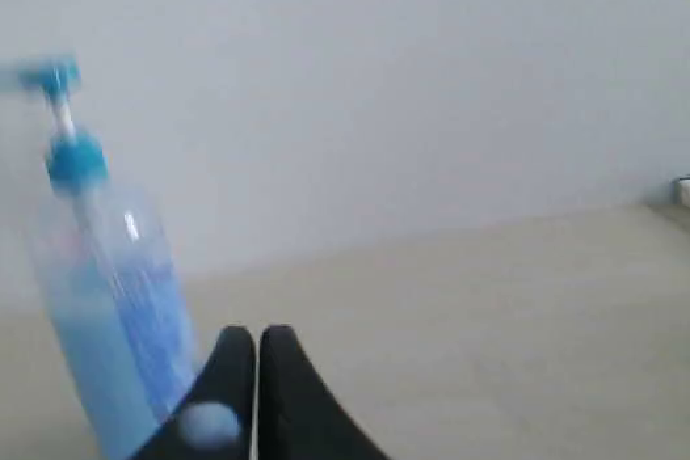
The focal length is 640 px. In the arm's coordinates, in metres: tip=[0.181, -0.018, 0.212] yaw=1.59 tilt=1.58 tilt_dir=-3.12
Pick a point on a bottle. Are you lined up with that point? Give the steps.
Bottle: at (106, 319)
Going straight down, the gripper lands: below the picture
Error right in the picture ≈ -0.123 m
Error up in the picture ≈ 0.242 m
Picture right, in the arm's axes = (cos(yaw), sin(yaw)) = (cos(1.59), sin(1.59)) = (-0.019, 1.000)
Picture up, in the arm's axes = (-sin(yaw), cos(yaw)) = (-1.000, -0.019)
Move = error right · picture right + error up · picture up = -0.123 · (-0.019, 1.000) + 0.242 · (-1.000, -0.019) = (-0.240, -0.128) m
New position = tip + move = (0.181, -0.018) + (-0.240, -0.128) = (-0.059, -0.146) m
Distance to move = √((-0.240)² + (-0.128)²) = 0.272 m
Lined up (within 0.02 m)? 0.272 ≥ 0.02, so no
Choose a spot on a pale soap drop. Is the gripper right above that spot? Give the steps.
Pale soap drop: at (211, 426)
Going straight down, the gripper lands: below the picture
Error right in the picture ≈ -0.003 m
Error up in the picture ≈ -0.035 m (measured parallel to the ground, though from here the point appears above the landing spot)
Picture right, in the arm's axes = (cos(yaw), sin(yaw)) = (cos(1.59), sin(1.59)) = (-0.019, 1.000)
Picture up, in the arm's axes = (-sin(yaw), cos(yaw)) = (-1.000, -0.019)
Move = error right · picture right + error up · picture up = -0.003 · (-0.019, 1.000) + (-0.035) · (-1.000, -0.019) = (0.035, -0.002) m
New position = tip + move = (0.181, -0.018) + (0.035, -0.002) = (0.216, -0.020) m
Distance to move = √(0.035² + (-0.002)²) = 0.035 m
Lined up (within 0.02 m)? 0.035 ≥ 0.02, so no
